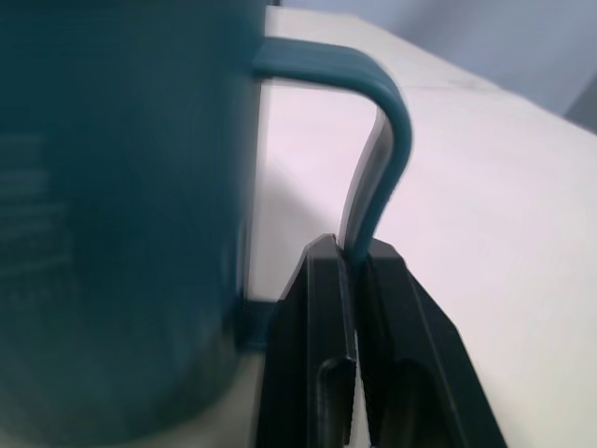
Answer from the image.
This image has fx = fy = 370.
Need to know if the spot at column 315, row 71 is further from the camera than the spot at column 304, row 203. no
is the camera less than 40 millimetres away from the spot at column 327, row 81 no
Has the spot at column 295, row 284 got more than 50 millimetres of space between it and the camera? yes
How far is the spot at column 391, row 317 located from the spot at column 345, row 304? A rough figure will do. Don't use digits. eight millimetres
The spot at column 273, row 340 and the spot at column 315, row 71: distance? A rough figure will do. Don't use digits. forty-five millimetres
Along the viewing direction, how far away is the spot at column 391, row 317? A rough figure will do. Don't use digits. sixty-three millimetres
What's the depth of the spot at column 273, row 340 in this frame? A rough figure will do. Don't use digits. sixty-two millimetres
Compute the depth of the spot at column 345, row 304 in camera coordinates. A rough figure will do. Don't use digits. sixty-five millimetres
